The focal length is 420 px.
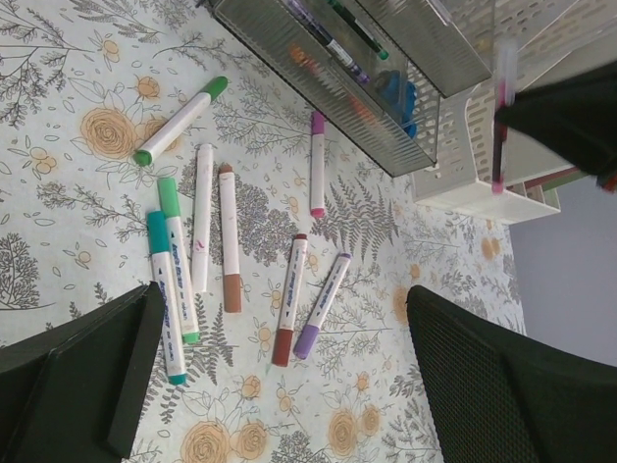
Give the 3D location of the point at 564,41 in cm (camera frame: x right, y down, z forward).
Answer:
(32.1, -23.8, 54.4)

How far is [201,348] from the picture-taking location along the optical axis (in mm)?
311

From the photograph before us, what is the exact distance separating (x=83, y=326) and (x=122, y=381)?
0.022 metres

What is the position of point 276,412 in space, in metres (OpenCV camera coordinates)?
(-0.027, 0.149, 0.344)

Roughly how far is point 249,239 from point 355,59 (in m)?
0.211

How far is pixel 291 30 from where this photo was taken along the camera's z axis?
351 millimetres

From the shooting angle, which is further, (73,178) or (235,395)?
(235,395)

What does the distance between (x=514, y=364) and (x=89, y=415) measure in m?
0.091

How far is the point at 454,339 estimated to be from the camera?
0.351 feet

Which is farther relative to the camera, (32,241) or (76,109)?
(76,109)

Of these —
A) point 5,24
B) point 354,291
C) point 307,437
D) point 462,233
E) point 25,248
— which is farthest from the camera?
point 462,233

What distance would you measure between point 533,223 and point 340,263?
0.579 metres

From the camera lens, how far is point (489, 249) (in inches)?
28.41

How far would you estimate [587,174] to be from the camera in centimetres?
30.1

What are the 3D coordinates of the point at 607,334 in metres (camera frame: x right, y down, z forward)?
(0.507, 0.176, 0.732)

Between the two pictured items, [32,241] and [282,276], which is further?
[282,276]

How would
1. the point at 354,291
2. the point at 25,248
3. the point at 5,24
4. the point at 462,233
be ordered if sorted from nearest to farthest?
the point at 25,248 → the point at 5,24 → the point at 354,291 → the point at 462,233

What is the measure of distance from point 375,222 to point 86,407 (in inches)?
17.18

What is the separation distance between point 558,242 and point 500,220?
0.486ft

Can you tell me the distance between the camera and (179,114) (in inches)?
13.21

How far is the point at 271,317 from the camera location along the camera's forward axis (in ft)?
1.193

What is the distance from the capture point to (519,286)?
0.783 meters

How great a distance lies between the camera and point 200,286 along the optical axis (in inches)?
12.27
